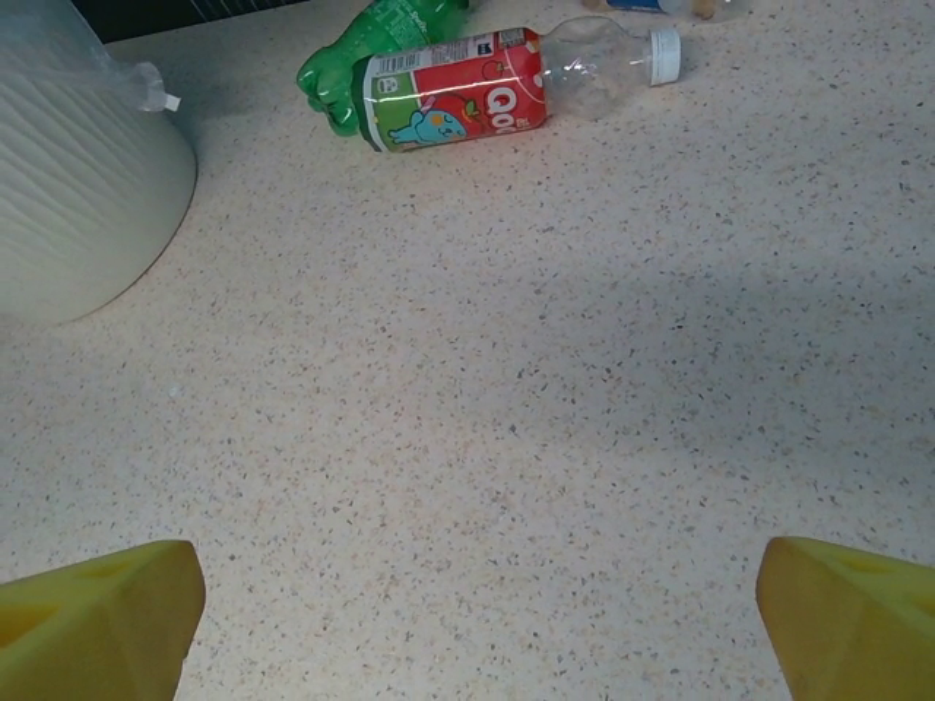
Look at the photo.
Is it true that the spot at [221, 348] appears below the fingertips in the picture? no
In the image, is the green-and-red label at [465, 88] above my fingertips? yes
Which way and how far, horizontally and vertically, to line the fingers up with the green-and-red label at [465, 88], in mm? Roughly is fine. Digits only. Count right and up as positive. -6, +65
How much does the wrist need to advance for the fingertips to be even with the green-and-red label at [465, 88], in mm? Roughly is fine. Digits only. 321
